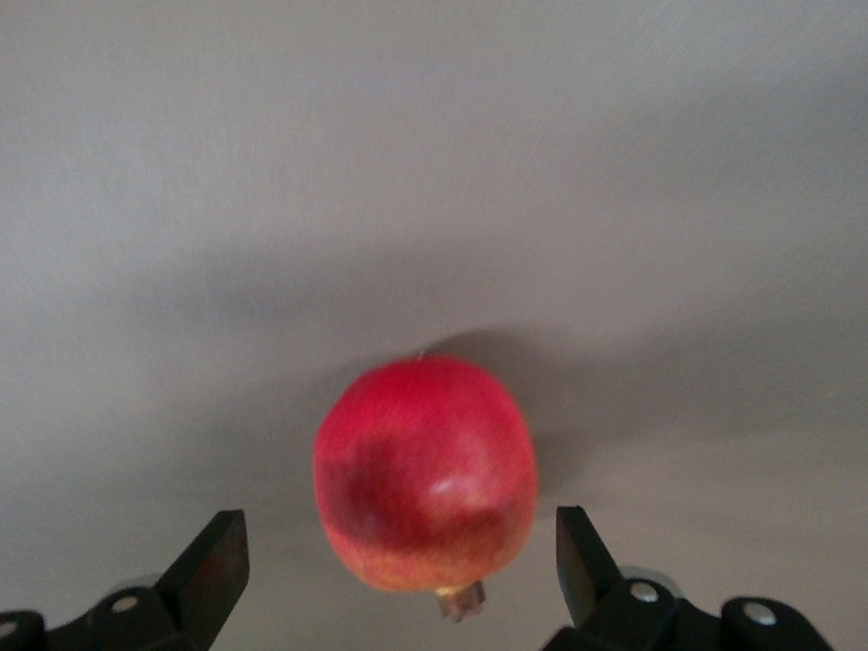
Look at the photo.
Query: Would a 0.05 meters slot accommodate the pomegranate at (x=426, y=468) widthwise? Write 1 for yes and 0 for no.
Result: 0
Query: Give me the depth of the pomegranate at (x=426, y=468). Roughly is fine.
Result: 16 centimeters.
